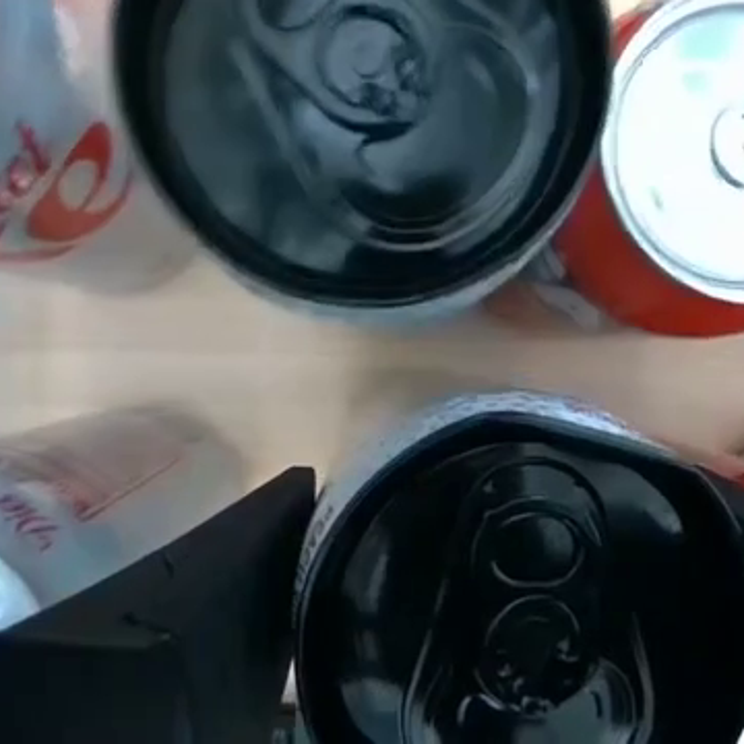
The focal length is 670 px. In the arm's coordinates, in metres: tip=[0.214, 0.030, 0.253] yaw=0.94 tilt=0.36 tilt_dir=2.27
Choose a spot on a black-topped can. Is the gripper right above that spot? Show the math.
Black-topped can: pixel (494, 590)
Spot straight below the gripper: (503, 490)
Offset right in the image ≈ -0.007 m
Offset up in the image ≈ -0.005 m
Image right, in the arm's axes = (cos(yaw), sin(yaw)) = (cos(0.94), sin(0.94)) = (0.590, 0.808)
Image up, in the arm's axes = (-sin(yaw), cos(yaw)) = (-0.808, 0.590)
Move = offset right × image right + offset up × image up = -0.007 × (0.590, 0.808) + (-0.005) × (-0.808, 0.590) = (0.000, -0.009) m
Goal = tip + move = (0.214, 0.030) + (0.000, -0.009) = (0.214, 0.021) m
Length of the move = √(0.000² + (-0.009)²) = 0.009 m
Lined up (within 0.02 m)? 0.009 < 0.02, so yes
